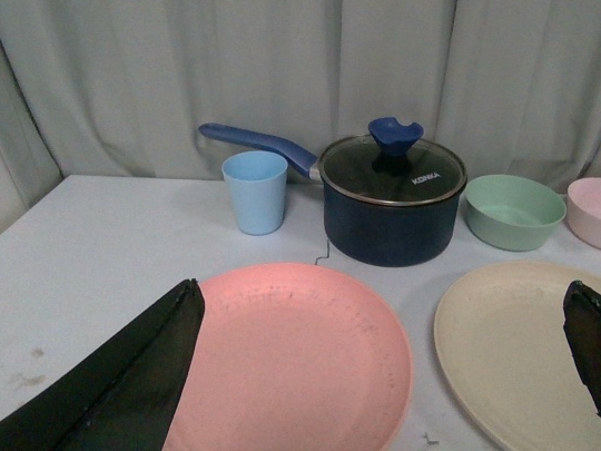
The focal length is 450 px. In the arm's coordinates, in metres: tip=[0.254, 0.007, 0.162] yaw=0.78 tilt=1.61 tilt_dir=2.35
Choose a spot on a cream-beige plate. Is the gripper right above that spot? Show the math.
Cream-beige plate: pixel (501, 340)
Spot straight below the gripper: below the image
Offset right in the image ≈ 0.155 m
Offset up in the image ≈ 0.217 m
Image right, in the arm's axes = (cos(yaw), sin(yaw)) = (cos(0.78), sin(0.78)) = (0.711, 0.703)
Image up, in the arm's axes = (-sin(yaw), cos(yaw)) = (-0.703, 0.711)
Move = offset right × image right + offset up × image up = 0.155 × (0.711, 0.703) + 0.217 × (-0.703, 0.711) = (-0.042, 0.263) m
Target = tip + move = (0.254, 0.007) + (-0.042, 0.263) = (0.212, 0.270) m
Length of the move = √((-0.042)² + 0.263²) = 0.266 m
Lined up (within 0.02 m)? 0.266 ≥ 0.02, so no
